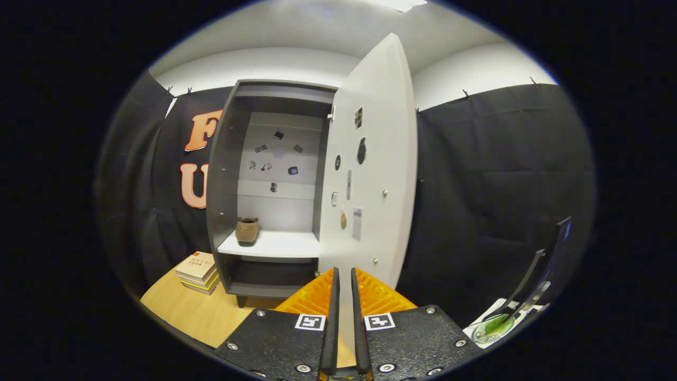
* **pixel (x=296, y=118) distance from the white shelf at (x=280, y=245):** 24 in
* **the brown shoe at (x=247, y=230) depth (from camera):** 18 in
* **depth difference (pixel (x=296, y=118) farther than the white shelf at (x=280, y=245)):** 7 in
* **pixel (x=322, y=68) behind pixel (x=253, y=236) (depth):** 23 in
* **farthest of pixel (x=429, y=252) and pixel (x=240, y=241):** pixel (x=429, y=252)
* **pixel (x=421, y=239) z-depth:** 42 in
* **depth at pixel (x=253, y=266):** 24 in
